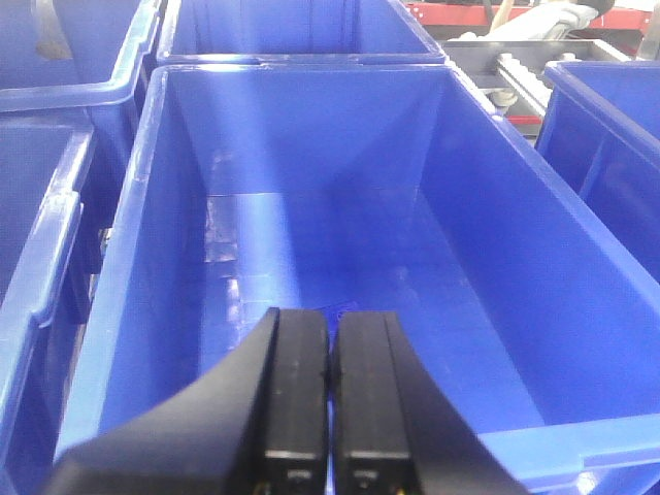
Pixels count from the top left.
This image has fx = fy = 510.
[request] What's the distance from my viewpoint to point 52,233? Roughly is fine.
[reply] 35 centimetres
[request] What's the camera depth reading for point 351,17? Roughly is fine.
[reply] 100 centimetres
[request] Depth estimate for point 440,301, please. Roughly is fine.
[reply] 53 centimetres
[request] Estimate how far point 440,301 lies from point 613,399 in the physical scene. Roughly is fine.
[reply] 20 centimetres
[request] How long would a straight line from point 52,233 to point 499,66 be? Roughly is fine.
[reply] 101 centimetres
